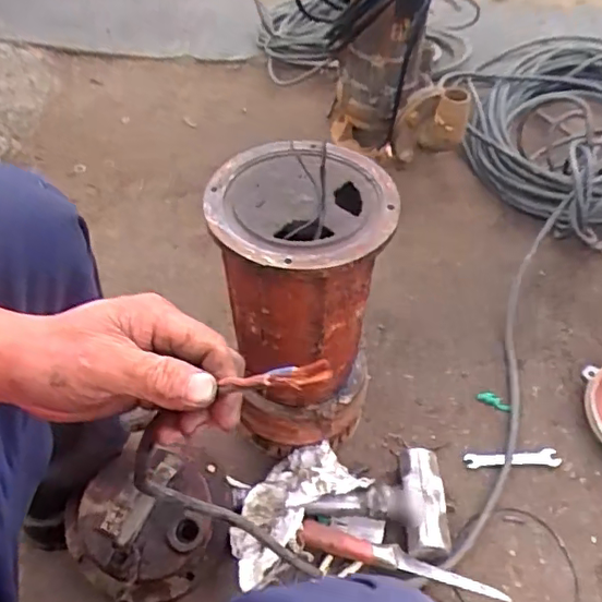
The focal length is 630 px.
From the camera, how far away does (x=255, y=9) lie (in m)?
1.530

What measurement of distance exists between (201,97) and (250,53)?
231mm

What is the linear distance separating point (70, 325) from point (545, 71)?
1.189 meters

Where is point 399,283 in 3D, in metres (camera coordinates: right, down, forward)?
(0.164, -0.030, 1.044)

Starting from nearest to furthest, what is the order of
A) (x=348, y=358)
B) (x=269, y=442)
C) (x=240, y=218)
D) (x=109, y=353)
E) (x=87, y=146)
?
(x=109, y=353), (x=240, y=218), (x=348, y=358), (x=269, y=442), (x=87, y=146)

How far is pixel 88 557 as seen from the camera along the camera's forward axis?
2.281ft

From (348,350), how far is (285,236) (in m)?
0.170

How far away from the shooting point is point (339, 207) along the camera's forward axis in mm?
607

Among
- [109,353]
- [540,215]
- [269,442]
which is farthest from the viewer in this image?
[540,215]

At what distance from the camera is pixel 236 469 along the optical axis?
31.86 inches

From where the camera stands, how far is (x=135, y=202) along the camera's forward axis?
119.3 centimetres

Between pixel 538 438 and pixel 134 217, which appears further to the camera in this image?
pixel 134 217

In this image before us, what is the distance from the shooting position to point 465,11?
145.3 centimetres

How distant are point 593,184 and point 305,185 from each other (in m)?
0.568

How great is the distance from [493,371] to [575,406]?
0.389 ft

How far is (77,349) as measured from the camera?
31.0 centimetres

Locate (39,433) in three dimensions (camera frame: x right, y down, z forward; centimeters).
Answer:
(-21.0, 10.7, 50.4)

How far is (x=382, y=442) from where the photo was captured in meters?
0.845

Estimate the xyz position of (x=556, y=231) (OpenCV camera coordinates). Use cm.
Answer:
(41.7, -11.3, 102.2)

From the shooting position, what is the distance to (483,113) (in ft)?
4.016

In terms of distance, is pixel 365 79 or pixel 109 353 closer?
pixel 109 353

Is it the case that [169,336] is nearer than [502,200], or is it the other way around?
[169,336]

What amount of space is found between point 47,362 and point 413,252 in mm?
849
